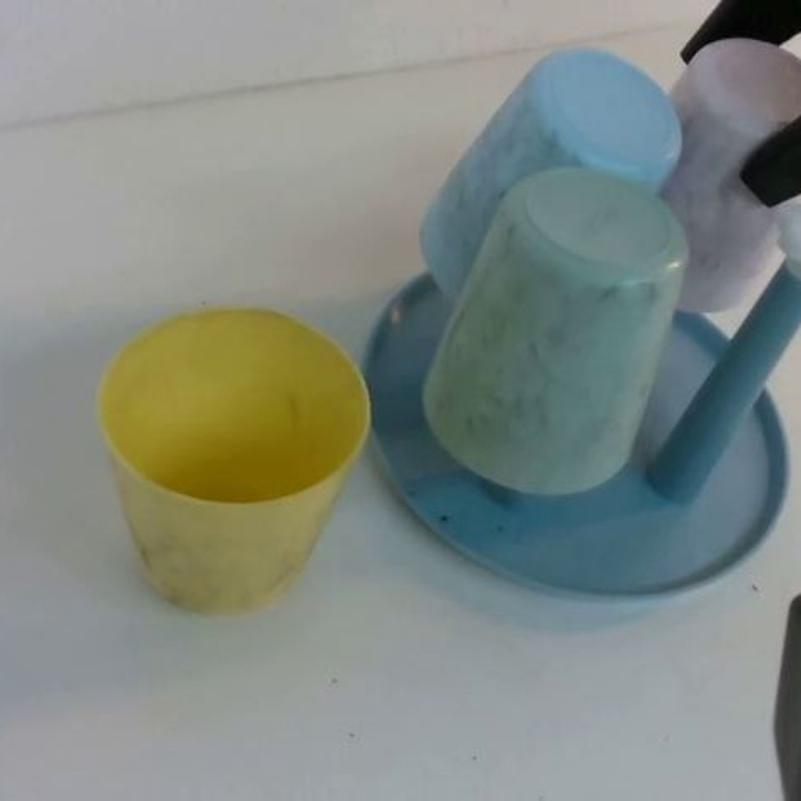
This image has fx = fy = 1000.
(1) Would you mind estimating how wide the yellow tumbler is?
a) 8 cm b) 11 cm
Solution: a
